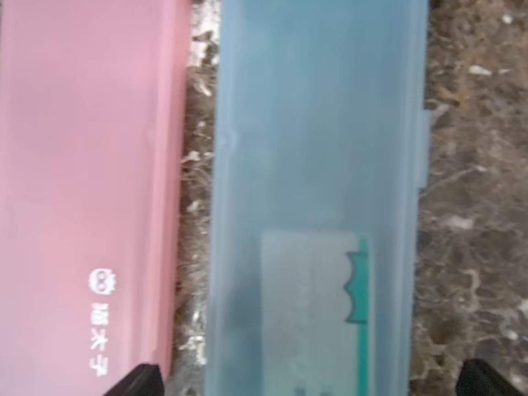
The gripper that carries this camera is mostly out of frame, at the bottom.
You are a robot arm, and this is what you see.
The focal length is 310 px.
**Question:** What left-right and up-down translation of the end effector aligns it with the pink case at pixel (86, 145), leaving depth alone?
**Answer:** Left 8.6 centimeters and up 5.4 centimeters

**Question:** What's the z-distance of the pink case at pixel (86, 145) from the camera?
**Answer:** 12.0 centimeters

